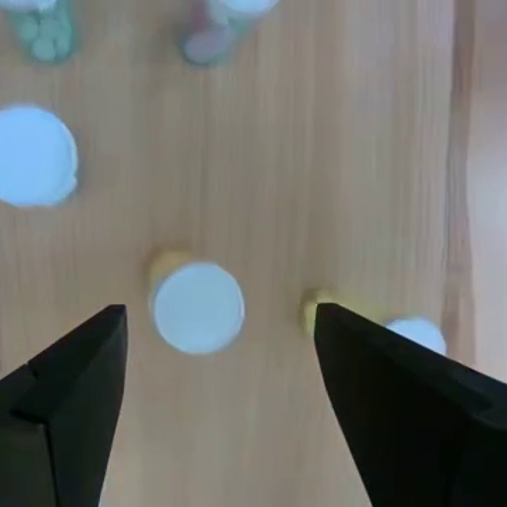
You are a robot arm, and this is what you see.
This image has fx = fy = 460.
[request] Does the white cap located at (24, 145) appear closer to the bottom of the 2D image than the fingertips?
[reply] No.
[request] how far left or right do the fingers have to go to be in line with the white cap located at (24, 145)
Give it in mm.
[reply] 53 mm left.
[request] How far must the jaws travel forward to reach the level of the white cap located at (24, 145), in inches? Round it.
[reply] About 1 in.
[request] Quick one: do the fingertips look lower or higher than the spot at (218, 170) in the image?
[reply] Lower.
